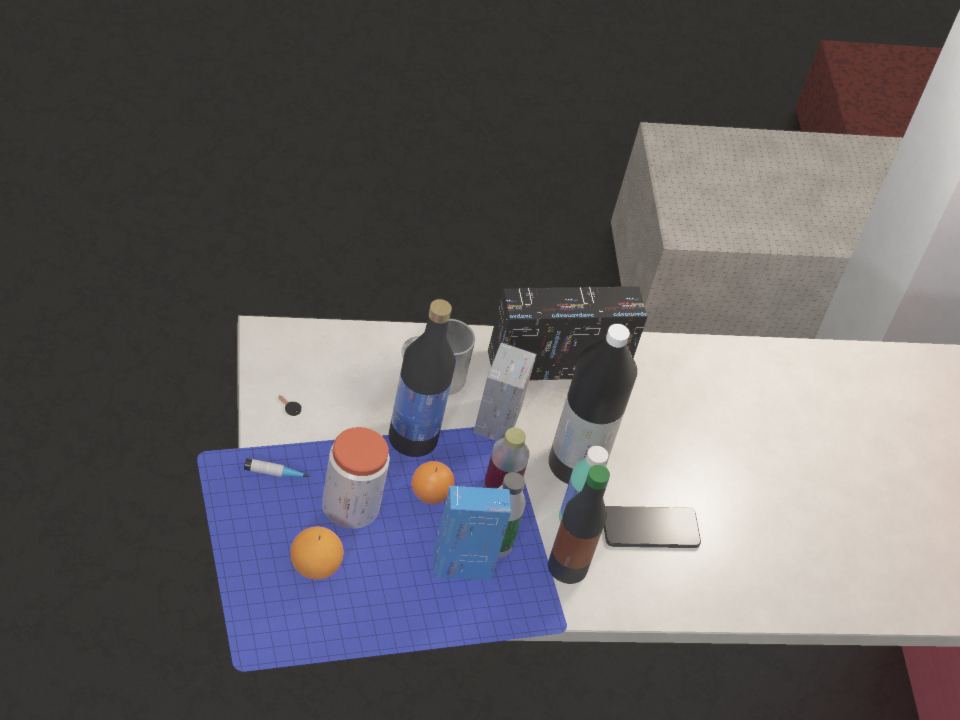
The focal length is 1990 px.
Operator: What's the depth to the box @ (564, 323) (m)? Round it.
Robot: 3.0m
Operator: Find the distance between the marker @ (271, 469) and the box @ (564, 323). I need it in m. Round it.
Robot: 0.5m
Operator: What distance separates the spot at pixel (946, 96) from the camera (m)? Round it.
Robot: 3.5m
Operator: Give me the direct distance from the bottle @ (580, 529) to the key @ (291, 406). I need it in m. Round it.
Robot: 0.5m
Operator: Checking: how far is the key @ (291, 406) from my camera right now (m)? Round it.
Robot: 3.0m
